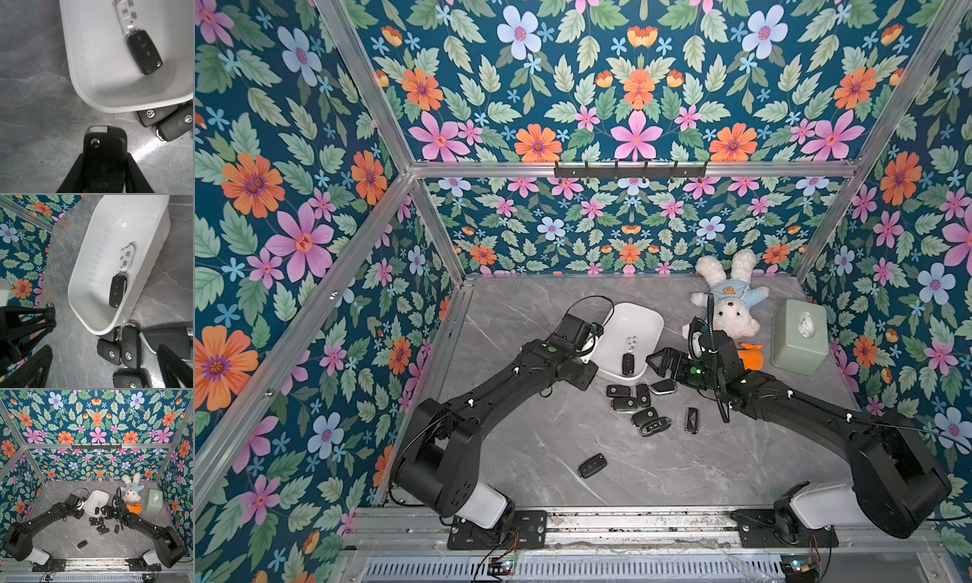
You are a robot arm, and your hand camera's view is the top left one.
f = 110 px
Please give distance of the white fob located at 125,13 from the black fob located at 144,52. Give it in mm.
74 millimeters
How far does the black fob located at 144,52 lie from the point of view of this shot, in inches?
6.4 inches
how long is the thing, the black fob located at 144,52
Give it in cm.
6.8 centimeters
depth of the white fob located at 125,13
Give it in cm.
18.0 centimeters
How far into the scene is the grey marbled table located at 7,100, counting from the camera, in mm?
190 millimeters
